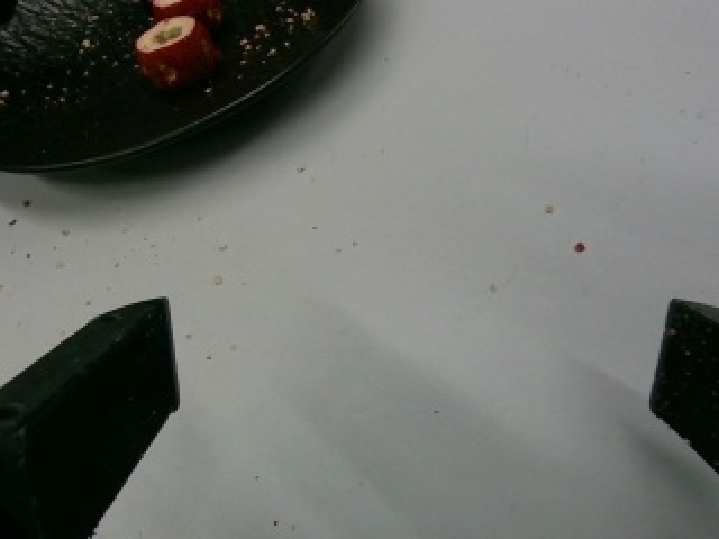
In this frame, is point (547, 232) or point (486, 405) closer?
point (486, 405)

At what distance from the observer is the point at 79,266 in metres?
0.17

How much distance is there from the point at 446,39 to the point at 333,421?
160 millimetres

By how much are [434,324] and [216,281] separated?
0.232 ft

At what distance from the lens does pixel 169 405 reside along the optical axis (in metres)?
0.09

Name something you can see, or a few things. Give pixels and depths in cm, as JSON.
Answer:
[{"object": "plate", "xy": [28, 111], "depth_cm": 21.6}, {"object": "white table", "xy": [454, 279], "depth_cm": 13.5}]

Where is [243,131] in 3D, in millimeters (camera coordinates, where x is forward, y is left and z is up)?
(195, 46, 55)

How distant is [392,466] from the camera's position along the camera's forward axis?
0.366 feet

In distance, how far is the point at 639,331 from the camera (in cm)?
11.6

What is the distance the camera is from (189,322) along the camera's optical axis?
14.8 centimetres

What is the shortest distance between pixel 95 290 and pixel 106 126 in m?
0.07

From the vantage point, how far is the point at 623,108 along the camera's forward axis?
156 millimetres

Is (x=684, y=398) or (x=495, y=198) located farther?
(x=495, y=198)

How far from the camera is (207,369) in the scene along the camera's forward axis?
138 millimetres

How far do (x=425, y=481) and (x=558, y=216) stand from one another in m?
0.08

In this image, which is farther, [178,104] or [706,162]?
[178,104]

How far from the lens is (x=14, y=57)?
0.24m

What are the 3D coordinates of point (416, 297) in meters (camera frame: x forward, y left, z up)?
(0.135, -0.016, -0.008)
